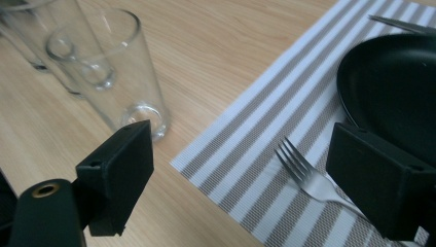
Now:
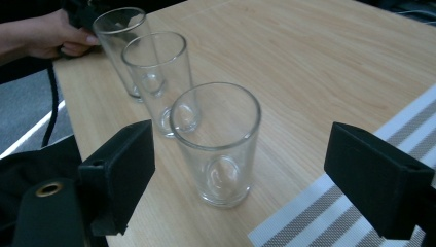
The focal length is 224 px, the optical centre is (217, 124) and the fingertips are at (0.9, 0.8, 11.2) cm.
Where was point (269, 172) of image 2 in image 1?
[187, 107]
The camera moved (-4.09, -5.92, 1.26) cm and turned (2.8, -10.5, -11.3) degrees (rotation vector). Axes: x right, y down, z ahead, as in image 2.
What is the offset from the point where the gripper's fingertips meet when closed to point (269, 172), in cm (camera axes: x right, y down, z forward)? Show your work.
Same point in image 1: (187, 107)
Lens distortion: small
With the camera's turn undone = (187, 107) rotated by (-2.8, 10.5, 11.3) degrees = (231, 117)
Shift in y = 117 - 172 = -55 px
Pixels from centre = 117 - 124 = -7 px
Depth = (focal length * move down - pixels from centre * move ahead) / shift = (224 * (-5.92) - (-7) * 1.26) / (-55) = (-1326.08 - (-8.82)) / (-55) = -1317.26 / (-55) = 24.0 cm
Right of the camera = (x - centre x) * depth / focal length = (269 - 217) * 24.0 / 224 = 5.6 cm
Down from the camera = (y - centre y) * depth / focal length = (172 - 124) * 24.0 / 224 = 5.1 cm
From the fingertips = (right, down, depth) - fingertips = (5.6, 5.1, 24.0) - (0.9, 0.8, 11.2) = (4.7, 4.3, 12.8) cm
Between the fingers? no
